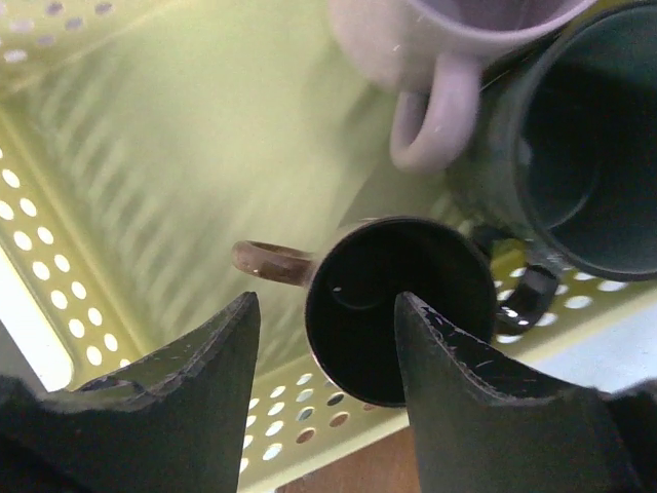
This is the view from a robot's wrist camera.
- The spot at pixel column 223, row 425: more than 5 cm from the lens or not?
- yes
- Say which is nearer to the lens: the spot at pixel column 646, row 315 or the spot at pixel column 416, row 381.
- the spot at pixel column 416, row 381
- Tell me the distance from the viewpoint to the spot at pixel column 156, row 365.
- ~8 cm
